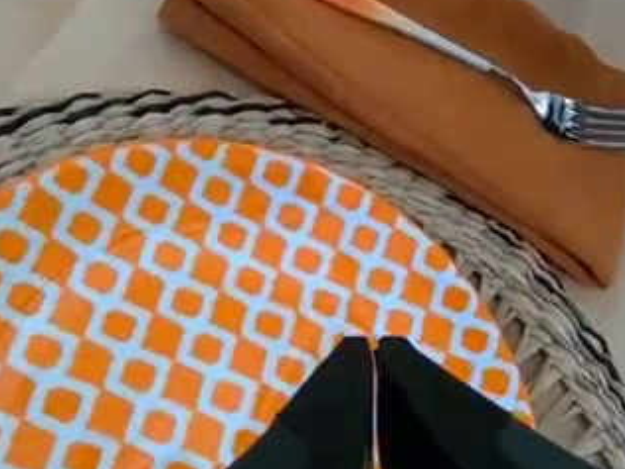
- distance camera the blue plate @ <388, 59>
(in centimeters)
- Blue plate not visible
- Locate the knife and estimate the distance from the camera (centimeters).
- No knife visible
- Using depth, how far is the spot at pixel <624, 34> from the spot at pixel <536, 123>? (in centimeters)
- 12.2cm
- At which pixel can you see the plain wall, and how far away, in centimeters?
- No plain wall in view
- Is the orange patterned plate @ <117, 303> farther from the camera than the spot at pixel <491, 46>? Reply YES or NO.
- NO
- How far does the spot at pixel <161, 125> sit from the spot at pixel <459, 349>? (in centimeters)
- 13.5cm
